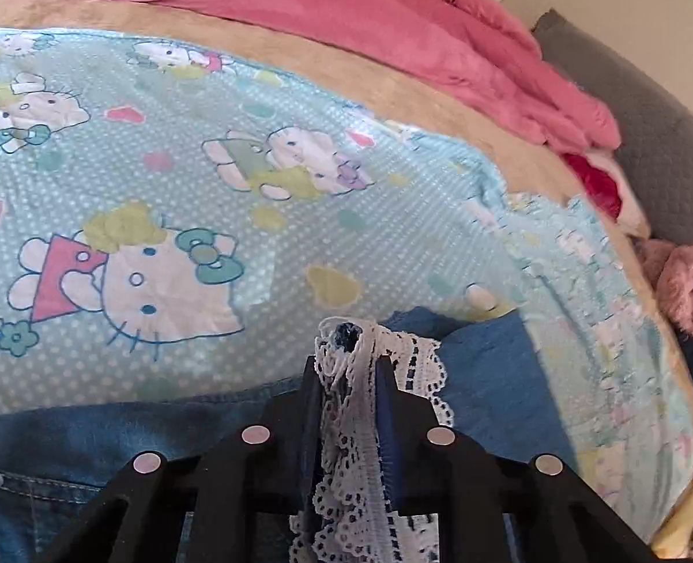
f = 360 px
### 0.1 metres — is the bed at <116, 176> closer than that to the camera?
no

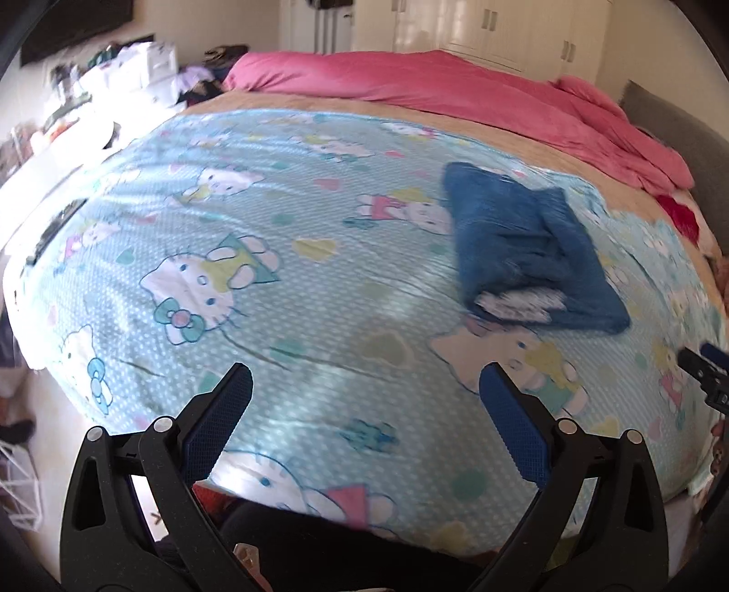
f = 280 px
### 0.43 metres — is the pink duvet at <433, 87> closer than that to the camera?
no

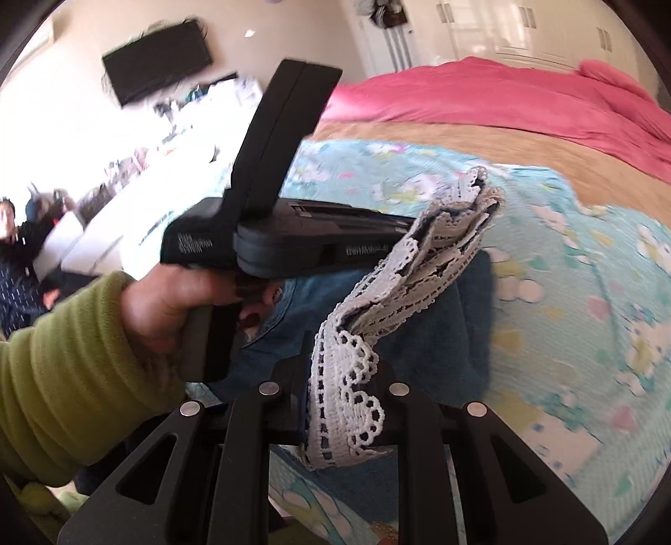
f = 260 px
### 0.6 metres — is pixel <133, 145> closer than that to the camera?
no

